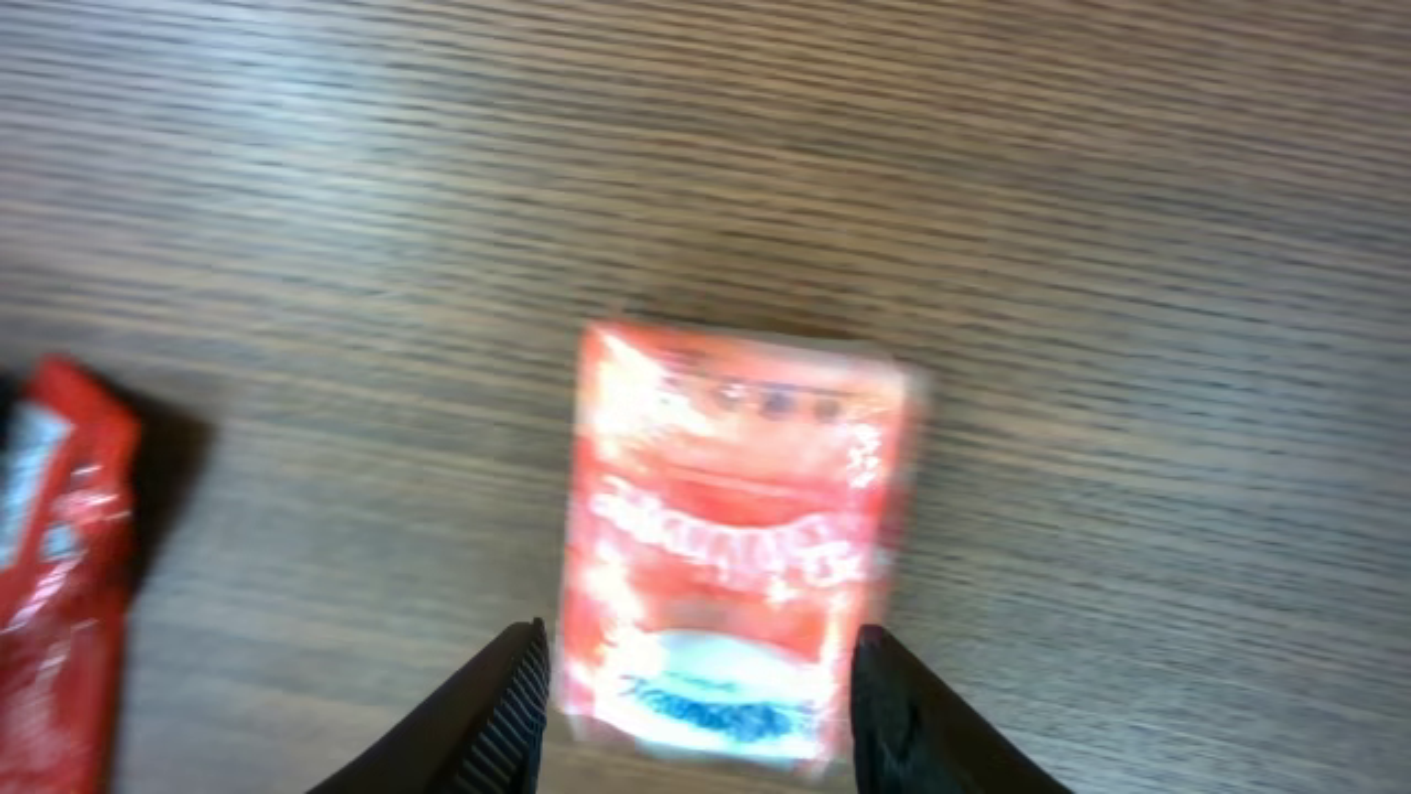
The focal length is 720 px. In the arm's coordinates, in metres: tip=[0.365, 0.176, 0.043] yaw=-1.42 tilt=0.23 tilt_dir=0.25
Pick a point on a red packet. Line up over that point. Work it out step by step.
Red packet: at (728, 541)
Going straight down, the gripper lands at: (700, 598)
Gap right in the picture ≈ 0.003 m
Gap up in the picture ≈ 0.010 m
Picture right, in the arm's axes = (cos(yaw), sin(yaw)) = (cos(-1.42), sin(-1.42)) = (0.150, -0.989)
Picture up, in the arm's axes = (-sin(yaw), cos(yaw)) = (0.989, 0.150)
Move = gap right × picture right + gap up × picture up = 0.003 × (0.150, -0.989) + 0.010 × (0.989, 0.150) = (0.010, -0.001) m
Target = tip + move = (0.365, 0.176) + (0.010, -0.001) = (0.375, 0.175) m
Length of the move = √(0.010² + (-0.001)²) = 0.010 m
Lined up to begin with (within 0.02 m)? 0.010 < 0.02, so yes
